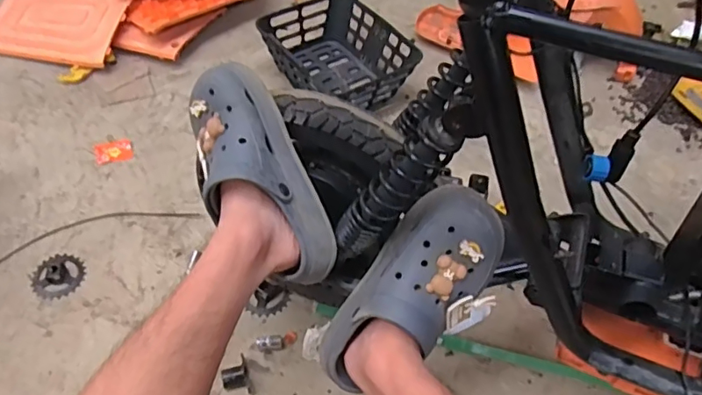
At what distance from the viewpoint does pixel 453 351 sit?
87.7 cm

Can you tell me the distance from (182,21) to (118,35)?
154mm

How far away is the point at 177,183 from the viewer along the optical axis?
105.1 centimetres

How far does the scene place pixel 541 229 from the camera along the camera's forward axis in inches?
19.18

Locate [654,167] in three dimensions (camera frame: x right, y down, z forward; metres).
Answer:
(0.651, -0.064, 1.190)

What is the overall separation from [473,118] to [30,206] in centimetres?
88.2

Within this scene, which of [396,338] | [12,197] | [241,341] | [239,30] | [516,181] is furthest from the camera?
[239,30]

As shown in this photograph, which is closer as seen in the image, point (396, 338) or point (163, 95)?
point (396, 338)

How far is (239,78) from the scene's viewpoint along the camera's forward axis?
61.9cm

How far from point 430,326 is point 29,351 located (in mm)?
647

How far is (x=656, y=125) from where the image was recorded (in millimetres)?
1281

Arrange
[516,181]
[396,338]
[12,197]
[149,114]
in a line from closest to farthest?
[516,181], [396,338], [12,197], [149,114]

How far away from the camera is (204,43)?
132.4 cm

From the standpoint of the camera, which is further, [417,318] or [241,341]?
[241,341]

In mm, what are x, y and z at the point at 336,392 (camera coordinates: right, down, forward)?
(-23, 297, 810)

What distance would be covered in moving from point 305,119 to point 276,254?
0.162 m

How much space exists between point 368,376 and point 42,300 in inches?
24.29

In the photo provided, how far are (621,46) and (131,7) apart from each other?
1220 millimetres

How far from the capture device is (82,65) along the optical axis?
1.216m

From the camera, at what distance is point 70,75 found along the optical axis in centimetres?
120.8

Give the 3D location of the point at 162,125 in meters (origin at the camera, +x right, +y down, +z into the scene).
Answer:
(-0.404, -0.154, 1.139)

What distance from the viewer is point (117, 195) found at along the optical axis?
1022 millimetres

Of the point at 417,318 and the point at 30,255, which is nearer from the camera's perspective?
the point at 417,318
